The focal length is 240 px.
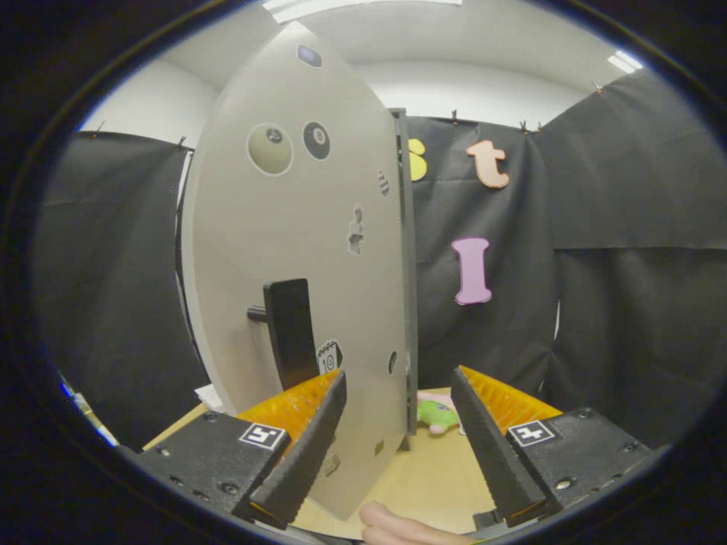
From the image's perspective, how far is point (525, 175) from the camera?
83.4 cm

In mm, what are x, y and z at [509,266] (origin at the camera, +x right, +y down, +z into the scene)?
(615, -30, 904)

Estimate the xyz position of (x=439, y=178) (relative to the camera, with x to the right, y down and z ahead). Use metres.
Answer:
(0.311, -0.460, 0.923)

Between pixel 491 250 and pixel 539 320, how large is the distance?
0.446 m

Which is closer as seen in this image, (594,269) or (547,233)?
(594,269)

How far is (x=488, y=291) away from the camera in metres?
0.930

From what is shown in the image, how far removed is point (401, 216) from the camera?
0.431 meters

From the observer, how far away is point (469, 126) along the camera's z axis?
86.8cm

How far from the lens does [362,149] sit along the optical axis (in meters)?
0.298

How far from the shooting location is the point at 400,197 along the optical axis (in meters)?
0.425

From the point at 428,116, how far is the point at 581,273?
1.055 meters

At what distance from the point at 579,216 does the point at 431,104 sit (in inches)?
37.42

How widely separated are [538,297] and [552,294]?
3.08 inches

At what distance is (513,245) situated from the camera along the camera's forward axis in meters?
0.890

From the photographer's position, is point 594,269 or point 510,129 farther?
point 510,129

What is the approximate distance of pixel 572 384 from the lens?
63.4 centimetres
